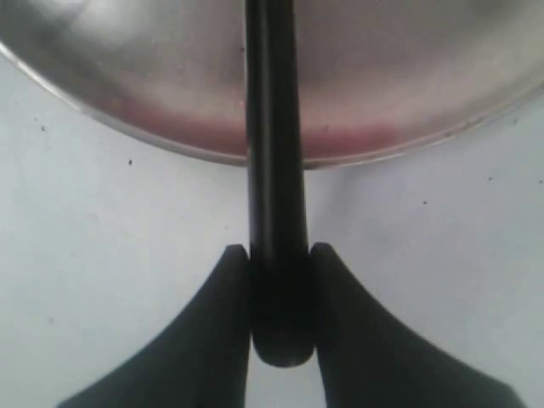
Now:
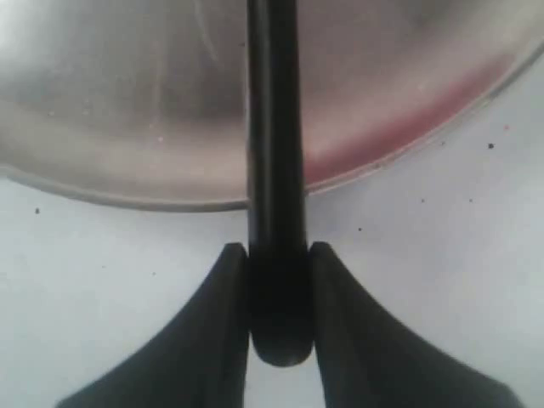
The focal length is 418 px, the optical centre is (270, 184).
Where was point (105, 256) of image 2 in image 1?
[178, 215]
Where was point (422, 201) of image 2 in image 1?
[484, 180]
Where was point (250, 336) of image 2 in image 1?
on the gripper
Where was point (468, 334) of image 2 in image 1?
[526, 319]
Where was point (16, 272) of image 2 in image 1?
[102, 225]
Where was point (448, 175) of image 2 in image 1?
[512, 155]
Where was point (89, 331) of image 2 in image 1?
[160, 284]
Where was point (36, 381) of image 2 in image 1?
[112, 326]
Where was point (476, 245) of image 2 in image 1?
[538, 228]
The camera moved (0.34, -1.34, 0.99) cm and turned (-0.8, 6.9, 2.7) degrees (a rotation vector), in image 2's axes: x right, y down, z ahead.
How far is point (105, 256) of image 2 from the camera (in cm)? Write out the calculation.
Match in image 1: (178, 215)
Lens distortion: small
With the camera's turn undone = (178, 215) rotated by (0.8, -6.9, -2.7) degrees = (125, 216)
Shift in y = 216 - 256 = -40 px
Pixels from centre = 216 - 184 = 32 px
Depth = (focal length * move down - pixels from centre * move ahead) / shift = (418 * (-1.34) - 32 * 0.99) / (-40) = (-560.12 - 31.68) / (-40) = -591.8 / (-40) = 14.8 cm
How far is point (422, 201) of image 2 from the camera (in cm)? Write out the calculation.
Match in image 1: (484, 180)
Lens distortion: small
With the camera's turn undone = (484, 180) rotated by (0.8, -6.9, -2.7) degrees = (423, 166)
Shift in y = 166 - 201 = -35 px
Pixels from centre = 166 - 184 = -18 px
Depth = (focal length * move down - pixels from centre * move ahead) / shift = (418 * (-1.34) - (-18) * 0.99) / (-35) = (-560.12 - (-17.82)) / (-35) = -542.3 / (-35) = 15.5 cm
